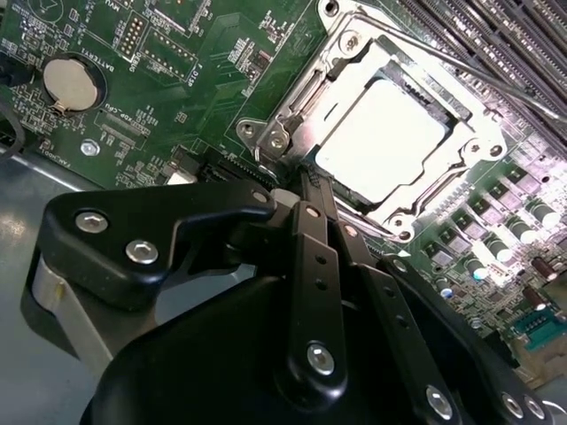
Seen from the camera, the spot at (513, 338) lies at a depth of 22 cm.
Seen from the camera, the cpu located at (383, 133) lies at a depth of 14 cm.
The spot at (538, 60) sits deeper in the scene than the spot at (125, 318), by 6 cm.
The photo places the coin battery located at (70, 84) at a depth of 14 cm.
